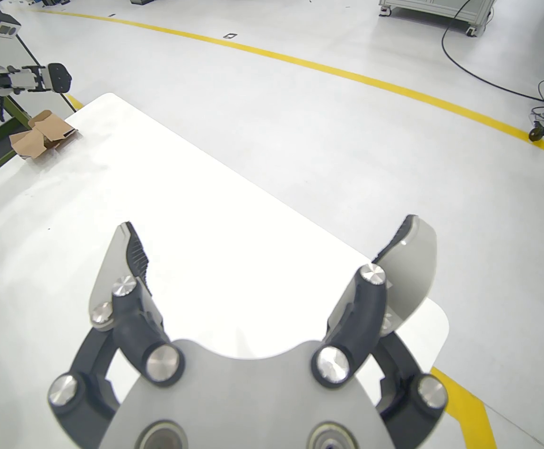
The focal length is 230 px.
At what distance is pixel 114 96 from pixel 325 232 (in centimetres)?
72.7

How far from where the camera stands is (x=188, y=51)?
1.88 meters

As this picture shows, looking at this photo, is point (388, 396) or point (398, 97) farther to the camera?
point (398, 97)

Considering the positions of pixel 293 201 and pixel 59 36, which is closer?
pixel 293 201

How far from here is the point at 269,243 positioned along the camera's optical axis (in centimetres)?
37.8

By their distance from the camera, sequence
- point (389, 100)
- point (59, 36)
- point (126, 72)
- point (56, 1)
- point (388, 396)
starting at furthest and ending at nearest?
point (56, 1) → point (59, 36) → point (126, 72) → point (389, 100) → point (388, 396)

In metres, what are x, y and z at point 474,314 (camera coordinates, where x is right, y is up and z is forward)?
(0.749, -0.335, 0.833)

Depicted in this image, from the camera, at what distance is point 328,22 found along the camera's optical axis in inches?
83.41

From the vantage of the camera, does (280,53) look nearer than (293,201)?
No

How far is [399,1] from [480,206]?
2.40 meters

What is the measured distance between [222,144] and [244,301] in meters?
1.20

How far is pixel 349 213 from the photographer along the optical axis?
1.07 metres

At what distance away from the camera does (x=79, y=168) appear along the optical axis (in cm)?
48.7

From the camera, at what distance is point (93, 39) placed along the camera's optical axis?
1930 millimetres

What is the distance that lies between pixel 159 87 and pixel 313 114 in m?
1.22

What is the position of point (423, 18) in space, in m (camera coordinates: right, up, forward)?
(1.633, 2.184, 2.099)

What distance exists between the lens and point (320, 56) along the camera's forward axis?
1.77 metres

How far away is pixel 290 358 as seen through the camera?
63mm

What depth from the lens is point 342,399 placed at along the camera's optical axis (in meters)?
0.06

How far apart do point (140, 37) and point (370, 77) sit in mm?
2245

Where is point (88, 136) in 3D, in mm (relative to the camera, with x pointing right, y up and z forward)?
(-483, 231, 536)

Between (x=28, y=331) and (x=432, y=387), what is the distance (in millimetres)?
550

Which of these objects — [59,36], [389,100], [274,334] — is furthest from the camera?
[59,36]
